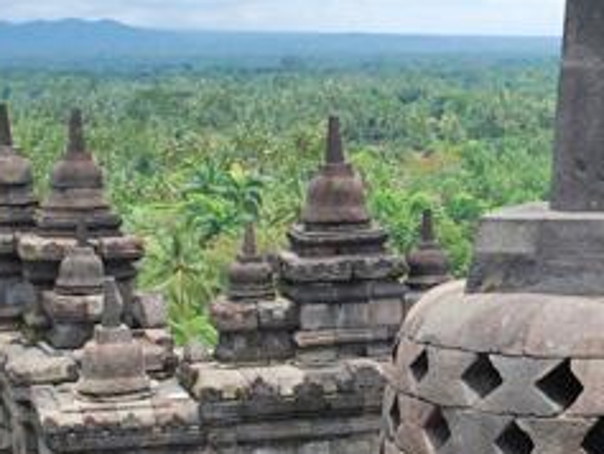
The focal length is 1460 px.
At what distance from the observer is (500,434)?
549 centimetres

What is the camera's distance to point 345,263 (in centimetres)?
1445

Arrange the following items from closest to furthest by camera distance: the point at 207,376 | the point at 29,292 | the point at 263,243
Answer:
the point at 207,376 → the point at 29,292 → the point at 263,243

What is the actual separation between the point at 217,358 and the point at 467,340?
9.28 meters

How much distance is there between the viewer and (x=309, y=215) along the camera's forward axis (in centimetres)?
1477

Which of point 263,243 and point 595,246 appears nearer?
point 595,246

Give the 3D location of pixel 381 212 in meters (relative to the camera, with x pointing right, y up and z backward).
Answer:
(3.01, 0.53, -55.90)

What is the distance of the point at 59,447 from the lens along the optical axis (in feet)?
42.6

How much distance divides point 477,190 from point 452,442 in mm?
74436

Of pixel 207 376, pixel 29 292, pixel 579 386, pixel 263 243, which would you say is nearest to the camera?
pixel 579 386

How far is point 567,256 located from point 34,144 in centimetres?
4008

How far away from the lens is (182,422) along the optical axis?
13206 millimetres

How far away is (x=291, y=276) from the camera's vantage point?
14.6 metres

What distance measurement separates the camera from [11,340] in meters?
15.8

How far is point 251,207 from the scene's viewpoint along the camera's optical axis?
48.1m

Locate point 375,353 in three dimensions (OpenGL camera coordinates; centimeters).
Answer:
(73, -125, -1451)

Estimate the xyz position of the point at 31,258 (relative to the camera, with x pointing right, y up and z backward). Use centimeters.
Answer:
(-283, -35, -1582)

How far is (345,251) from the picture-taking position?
14.7 m

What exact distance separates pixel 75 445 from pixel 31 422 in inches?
49.7

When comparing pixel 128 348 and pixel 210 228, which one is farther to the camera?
pixel 210 228

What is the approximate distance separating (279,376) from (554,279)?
800 centimetres

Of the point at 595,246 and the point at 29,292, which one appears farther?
the point at 29,292

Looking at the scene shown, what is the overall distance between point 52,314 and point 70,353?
1.76 feet
